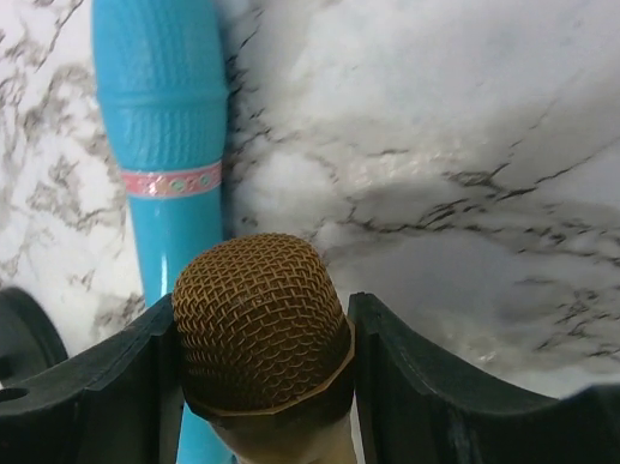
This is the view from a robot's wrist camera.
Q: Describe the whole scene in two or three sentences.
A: A black gripper is closed around a toy-like microphone with a gold or bronze mesh-textured head. Beside it, a bright blue object with a pink band lies on a white surface with grey marble veins. Part of a dark round object shows at the left edge.
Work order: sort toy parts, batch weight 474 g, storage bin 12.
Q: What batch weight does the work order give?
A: 474 g
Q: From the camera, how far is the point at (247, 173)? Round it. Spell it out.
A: Eighteen centimetres.
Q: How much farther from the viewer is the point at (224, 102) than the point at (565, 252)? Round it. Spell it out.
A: Four centimetres.
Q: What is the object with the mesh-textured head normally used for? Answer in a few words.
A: Picking up voice or sound
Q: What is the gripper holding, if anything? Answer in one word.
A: Microphone
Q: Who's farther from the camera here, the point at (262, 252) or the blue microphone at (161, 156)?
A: The blue microphone at (161, 156).
